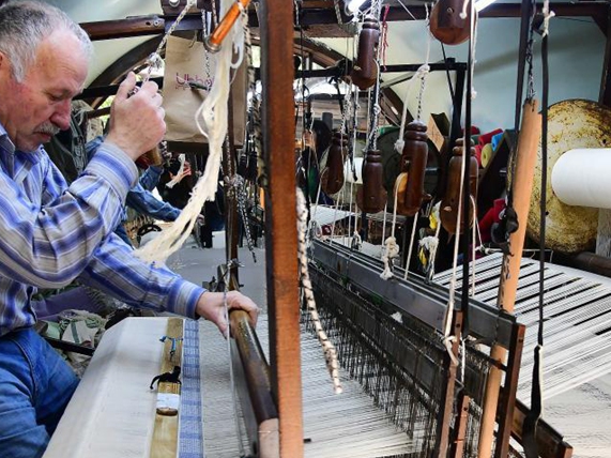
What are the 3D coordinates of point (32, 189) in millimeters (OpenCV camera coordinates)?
(-716, -102, 1362)

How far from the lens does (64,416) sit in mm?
1077

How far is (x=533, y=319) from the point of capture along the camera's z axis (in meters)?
1.71

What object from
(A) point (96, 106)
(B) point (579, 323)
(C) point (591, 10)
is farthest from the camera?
(A) point (96, 106)

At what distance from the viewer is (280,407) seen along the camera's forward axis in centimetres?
70

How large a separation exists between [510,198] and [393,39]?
4981mm

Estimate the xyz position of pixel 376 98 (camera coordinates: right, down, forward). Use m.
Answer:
(0.22, -0.41, 1.67)

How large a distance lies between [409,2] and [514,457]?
1790 mm

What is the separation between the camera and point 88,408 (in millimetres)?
1046

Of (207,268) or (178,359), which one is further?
(207,268)

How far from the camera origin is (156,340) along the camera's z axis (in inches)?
59.8

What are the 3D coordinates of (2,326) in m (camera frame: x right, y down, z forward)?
(-0.71, 0.23, 1.21)

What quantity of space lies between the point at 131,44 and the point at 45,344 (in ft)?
18.7

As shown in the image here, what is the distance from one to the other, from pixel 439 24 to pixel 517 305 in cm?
118

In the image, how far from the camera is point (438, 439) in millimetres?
955

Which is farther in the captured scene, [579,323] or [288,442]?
[579,323]

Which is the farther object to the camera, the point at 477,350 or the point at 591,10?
the point at 591,10

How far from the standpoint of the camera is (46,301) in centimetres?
278

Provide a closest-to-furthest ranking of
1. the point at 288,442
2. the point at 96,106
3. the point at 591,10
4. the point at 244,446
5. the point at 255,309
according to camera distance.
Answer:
the point at 288,442 < the point at 244,446 < the point at 255,309 < the point at 591,10 < the point at 96,106

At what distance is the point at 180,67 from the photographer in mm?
1438

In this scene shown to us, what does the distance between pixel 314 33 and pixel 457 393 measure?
81.7 inches

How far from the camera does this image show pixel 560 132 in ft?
8.50

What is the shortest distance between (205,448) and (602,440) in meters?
0.97
